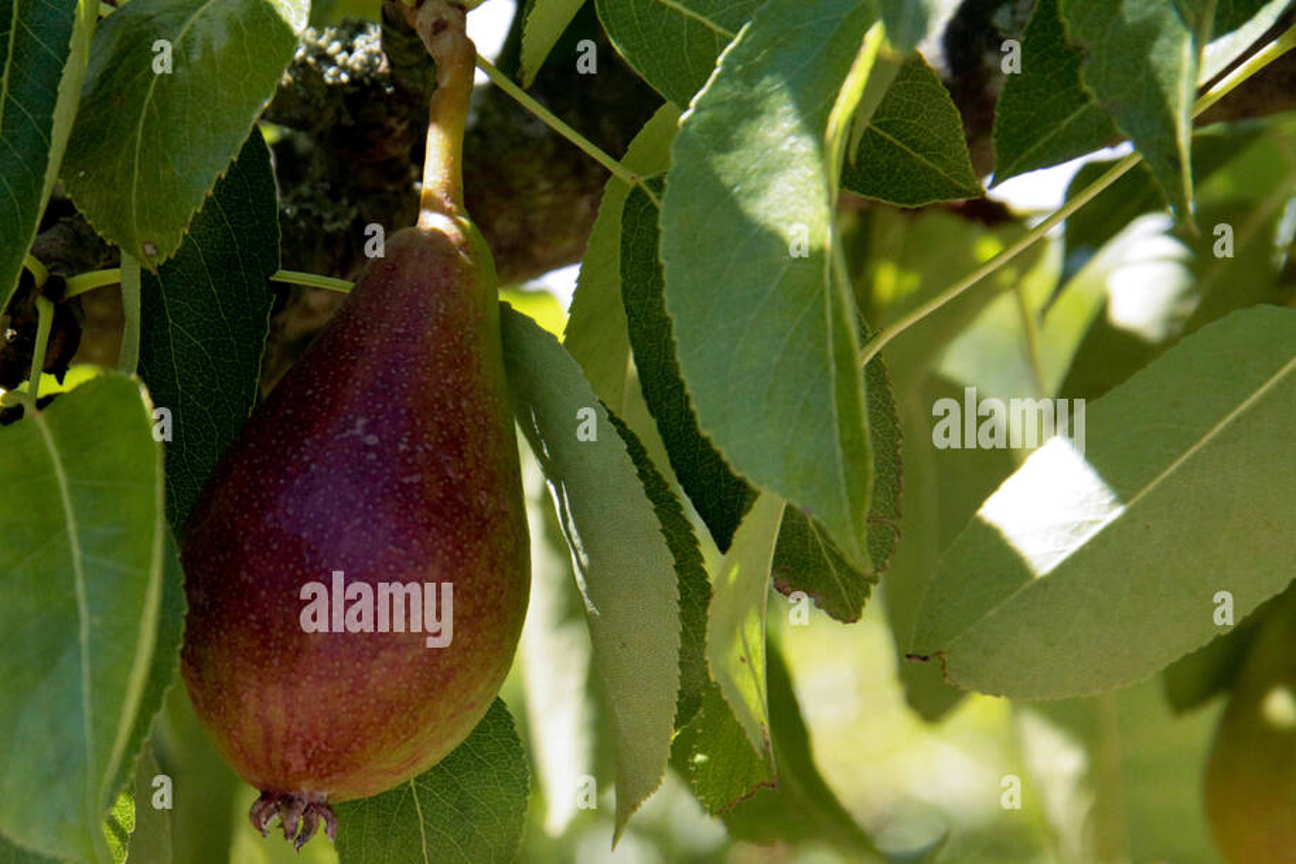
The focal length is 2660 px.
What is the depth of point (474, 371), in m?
0.420
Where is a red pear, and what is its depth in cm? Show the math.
Position in the image: (365, 545)
Endpoints: (289, 832), (449, 219)
Size in pixels = √((449 − 289)² + (832 − 219)²) = 634 px
Actual size ≈ 9.6 cm
Depth = focal length × actual size ÷ size in pixels = 2660 × 9.6 ÷ 634 = 40.3 cm
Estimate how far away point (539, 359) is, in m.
0.428
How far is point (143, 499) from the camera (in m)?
0.355
